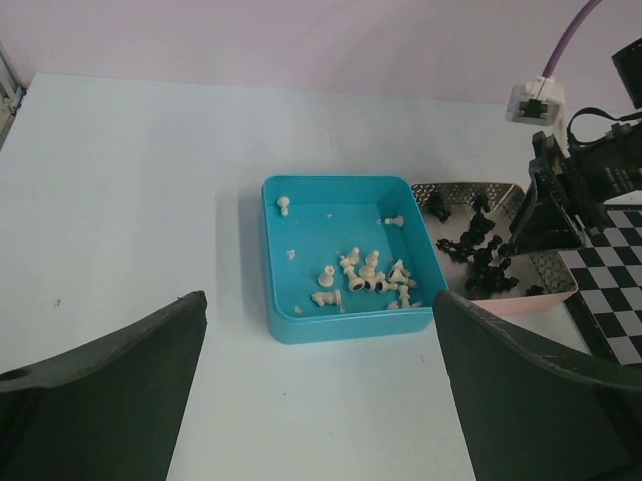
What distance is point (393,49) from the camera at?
In this image, the depth of point (393,49) is roughly 61.7 centimeters.
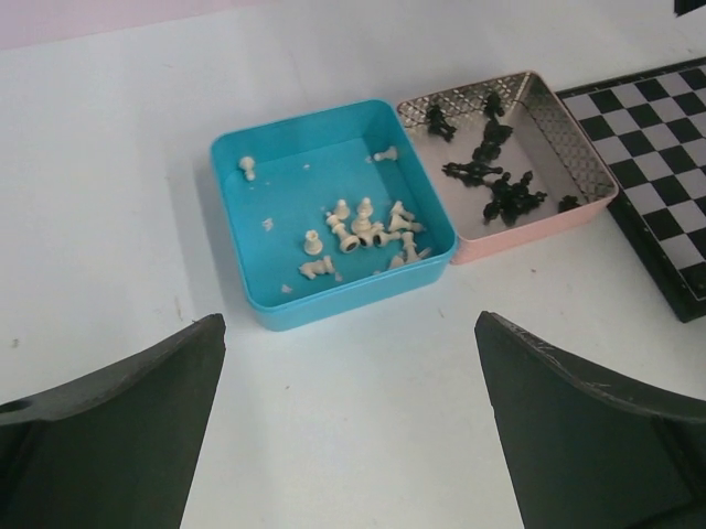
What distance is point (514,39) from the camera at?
In this image, the depth of point (514,39) is roughly 55.2 centimeters.
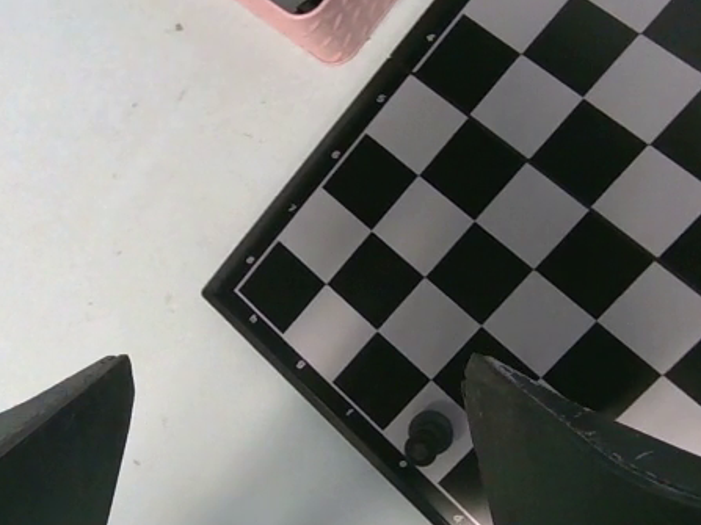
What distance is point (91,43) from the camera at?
In this image, the depth of point (91,43) is roughly 34.1 centimeters.
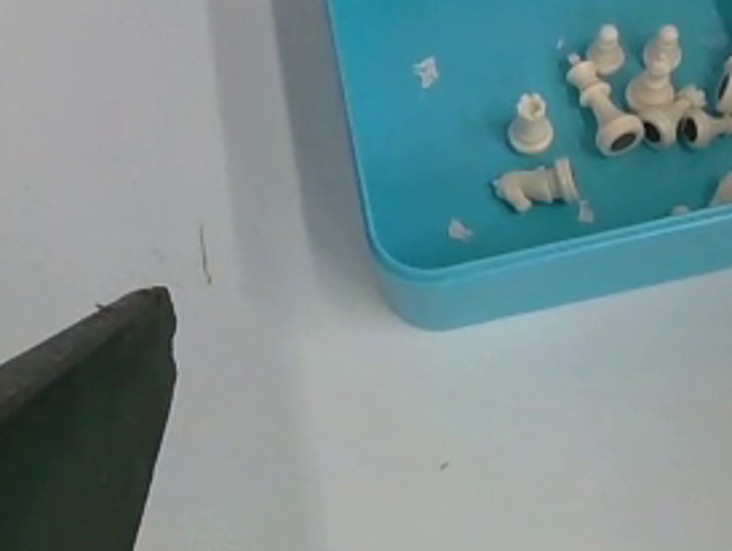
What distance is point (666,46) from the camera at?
In this image, the depth of point (666,46) is roughly 40.0 centimeters.
